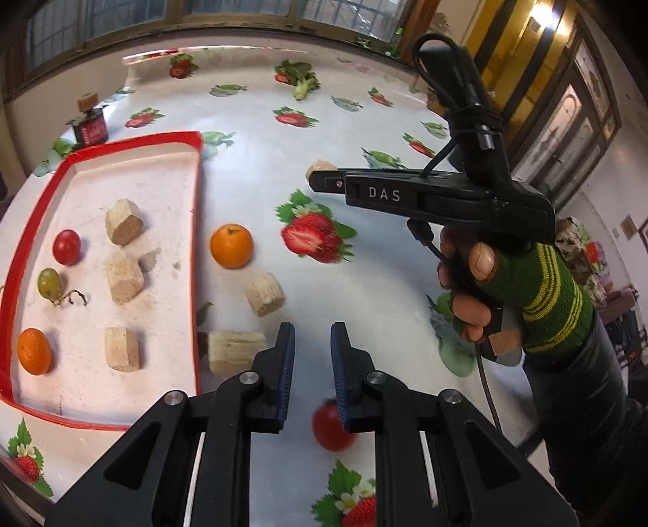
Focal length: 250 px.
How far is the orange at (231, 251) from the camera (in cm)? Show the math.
True span ≈ 3.4 cm
Opposite edges: (231, 223), (231, 268)
Span in the image = 268 - 223 = 45 px
Depth = focal length * true span / span in the image = 250 * 3.4 / 45 = 18.9 cm
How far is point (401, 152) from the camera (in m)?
0.40
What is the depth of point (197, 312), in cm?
16.9
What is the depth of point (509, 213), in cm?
9.0
